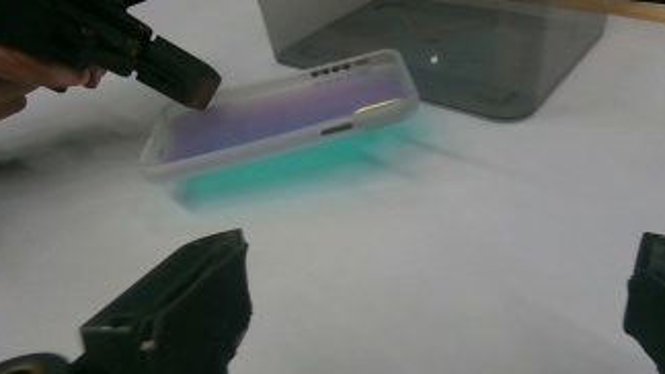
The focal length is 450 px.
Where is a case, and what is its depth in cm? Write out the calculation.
Pixel: (278, 122)
Edges: (147, 148), (411, 80)
Span in pixels = √((411 − 147)² + (148 − 80)²) = 273 px
Real span ≈ 14.9 cm
Distance = focal length × real span ÷ span in pixels = 450 × 14.9 ÷ 273 = 24.6 cm
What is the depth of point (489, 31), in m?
0.237
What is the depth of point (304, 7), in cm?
30.8
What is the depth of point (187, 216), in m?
0.240
